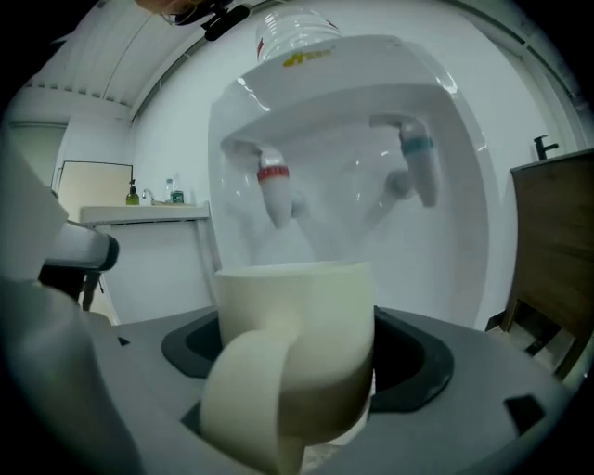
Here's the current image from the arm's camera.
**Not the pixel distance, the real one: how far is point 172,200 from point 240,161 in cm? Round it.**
36 centimeters

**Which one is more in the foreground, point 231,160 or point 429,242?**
point 429,242

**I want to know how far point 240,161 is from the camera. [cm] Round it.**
50 centimeters

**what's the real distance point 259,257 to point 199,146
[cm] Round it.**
67 centimeters

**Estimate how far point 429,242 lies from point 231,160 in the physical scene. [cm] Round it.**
76 centimeters

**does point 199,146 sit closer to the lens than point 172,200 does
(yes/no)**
no

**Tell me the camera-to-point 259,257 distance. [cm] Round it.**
51 centimeters

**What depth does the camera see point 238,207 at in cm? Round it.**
52 centimeters

